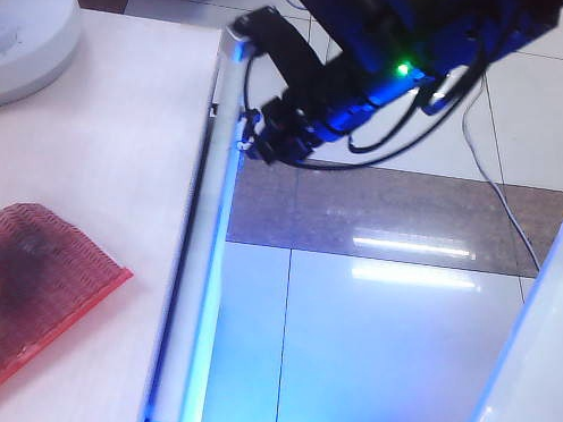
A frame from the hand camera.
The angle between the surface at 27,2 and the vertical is 88°.
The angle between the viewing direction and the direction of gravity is 35°.
